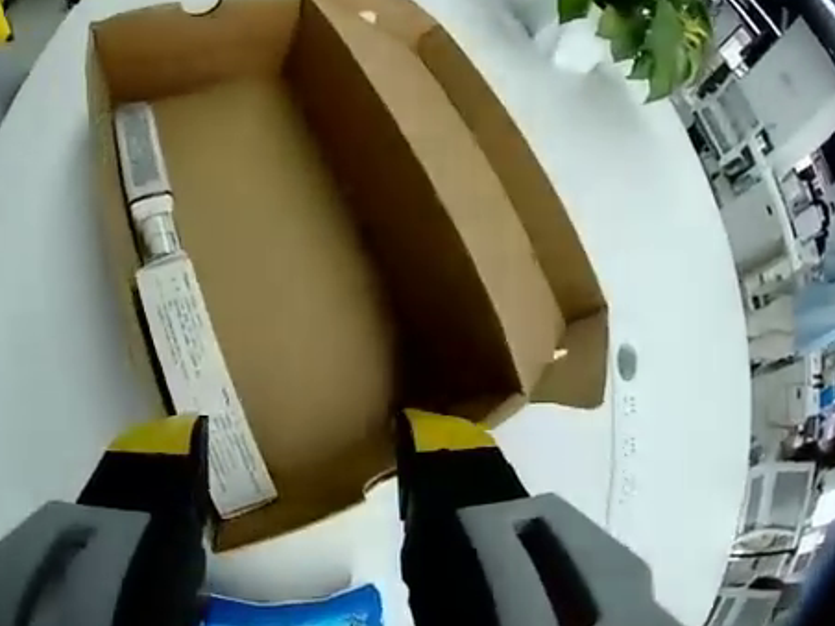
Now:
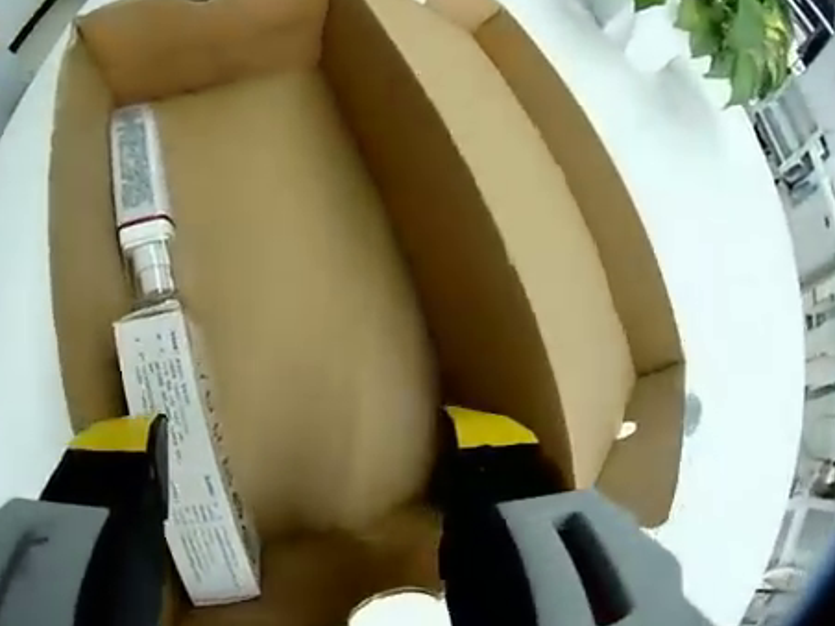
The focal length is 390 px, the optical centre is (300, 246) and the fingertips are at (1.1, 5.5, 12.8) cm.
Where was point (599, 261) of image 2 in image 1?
[523, 227]
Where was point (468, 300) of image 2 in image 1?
[419, 257]
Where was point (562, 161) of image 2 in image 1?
[485, 148]
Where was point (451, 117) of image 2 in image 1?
[401, 117]
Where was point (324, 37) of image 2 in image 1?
[295, 50]
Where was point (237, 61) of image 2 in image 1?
[223, 68]
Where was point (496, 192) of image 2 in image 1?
[437, 176]
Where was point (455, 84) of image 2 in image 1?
[401, 89]
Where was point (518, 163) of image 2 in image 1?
[450, 151]
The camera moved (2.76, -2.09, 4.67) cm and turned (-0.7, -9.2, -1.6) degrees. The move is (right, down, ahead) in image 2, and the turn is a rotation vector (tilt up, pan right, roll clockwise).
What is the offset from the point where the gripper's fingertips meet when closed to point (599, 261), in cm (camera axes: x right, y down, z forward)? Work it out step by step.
Same point in image 1: (523, 227)
Lens distortion: too large to triangulate
Estimated depth: about 19.7 cm
Right of the camera: about 19.3 cm
Down from the camera: about 1.0 cm
From the fingertips = (right, down, depth) - fingertips = (19.3, 1.0, 19.7) - (1.1, 5.5, 12.8) = (18.2, -4.5, 6.9) cm
Between the fingers? no
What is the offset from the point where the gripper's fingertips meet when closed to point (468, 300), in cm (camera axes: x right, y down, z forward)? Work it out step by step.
Same point in image 1: (419, 257)
Lens distortion: too large to triangulate
Estimated depth: about 15.4 cm
Right of the camera: about 7.1 cm
Down from the camera: about 2.3 cm
From the fingertips = (right, down, depth) - fingertips = (7.1, 2.3, 15.4) - (1.1, 5.5, 12.8) = (6.0, -3.2, 2.6) cm
Between the fingers? no
